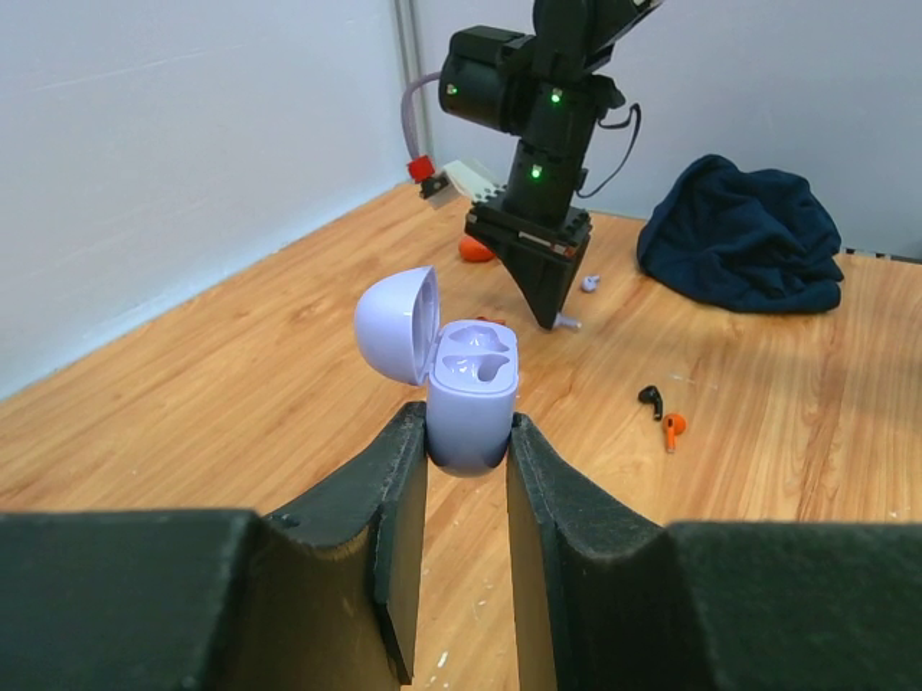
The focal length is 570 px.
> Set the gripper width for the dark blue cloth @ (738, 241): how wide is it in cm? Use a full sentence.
The estimated width of the dark blue cloth @ (738, 241) is 17.7 centimeters.
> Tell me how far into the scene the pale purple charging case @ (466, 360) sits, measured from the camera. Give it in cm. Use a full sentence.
The camera depth at the pale purple charging case @ (466, 360) is 13.0 centimeters.
